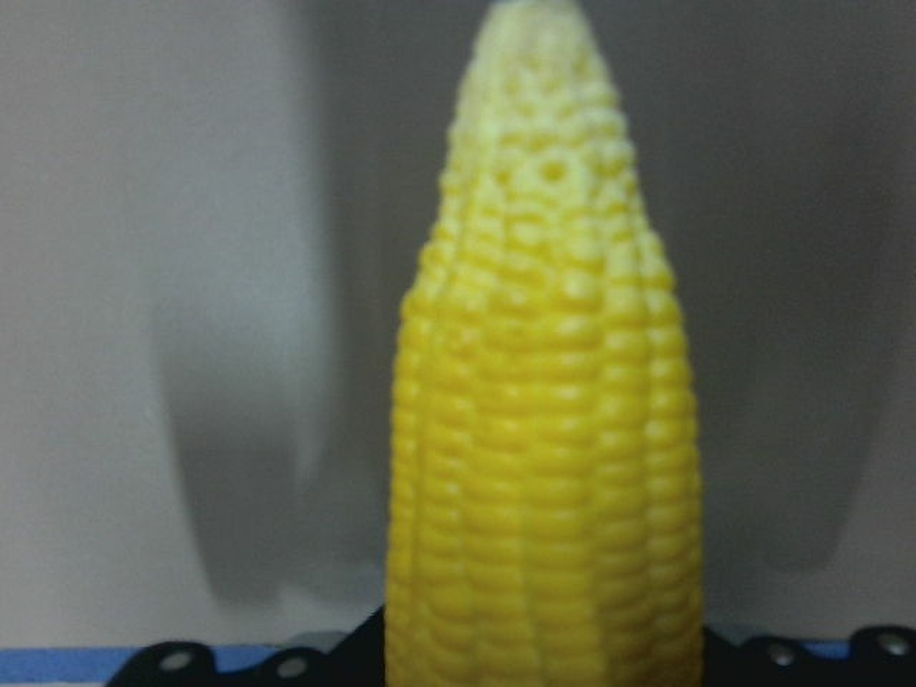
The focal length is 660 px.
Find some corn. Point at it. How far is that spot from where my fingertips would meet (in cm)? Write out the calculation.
Where the fingertips would meet: pixel (513, 584), depth ≈ 16.0 cm
Corn: pixel (543, 431), depth ≈ 8.6 cm
Forward = object depth - fingertip depth = 8.6 - 16.0 = -7.4 cm
Right of the fingertips ≈ -0.2 cm
Down from the fingertips ≈ -4.6 cm
Straight-line distance = √(forward² + right² + down²) = √((-7.4)² + (-0.2)² + (-4.6)²) = 8.7 cm
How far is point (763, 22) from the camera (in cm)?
11.0
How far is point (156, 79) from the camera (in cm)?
11.2
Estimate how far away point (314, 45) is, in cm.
11.0
